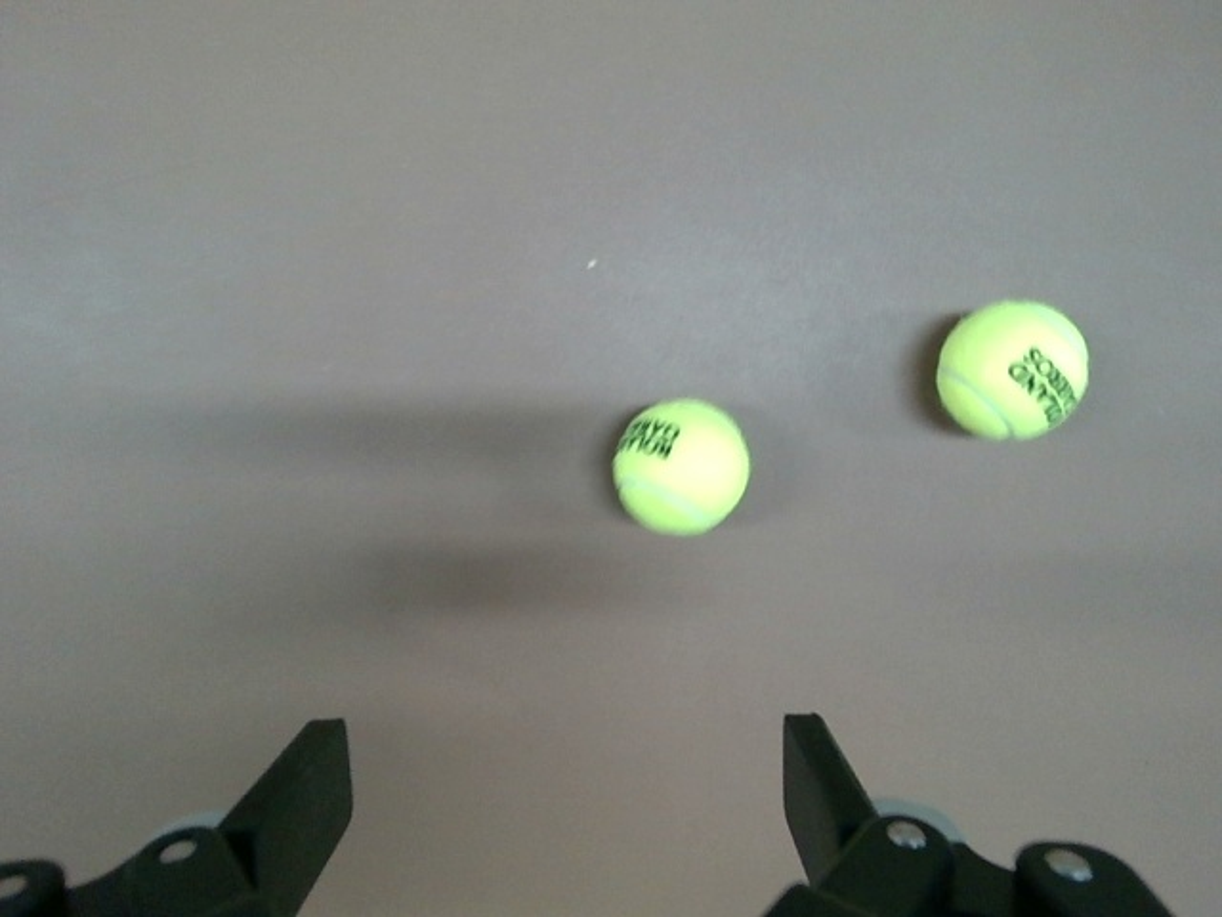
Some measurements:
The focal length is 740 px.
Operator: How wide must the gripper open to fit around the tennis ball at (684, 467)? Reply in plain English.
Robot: Just about 0.070 metres.
